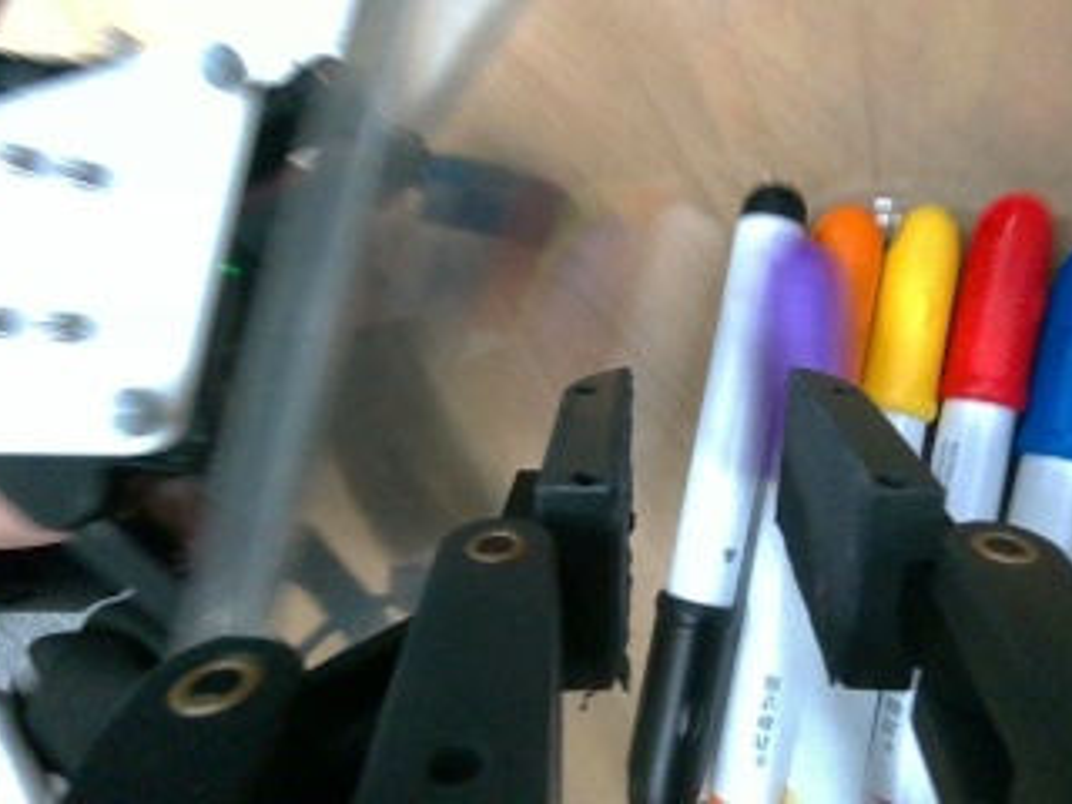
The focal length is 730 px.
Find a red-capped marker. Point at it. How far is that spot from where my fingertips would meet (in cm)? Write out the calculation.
Where the fingertips would meet: pixel (693, 444), depth: about 11.2 cm
Red-capped marker: pixel (1003, 293), depth: about 15.1 cm
Forward = object depth - fingertip depth = 15.1 - 11.2 = 3.9 cm
Right of the fingertips: about 6.8 cm
Down from the fingertips: about -2.9 cm
Total distance = sqrt(forward^2 + right^2 + down^2) = sqrt(3.9^2 + 6.8^2 + (-2.9)^2) = 8.4 cm
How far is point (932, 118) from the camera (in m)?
0.182
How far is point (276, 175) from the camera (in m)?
0.158
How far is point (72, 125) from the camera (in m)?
0.098
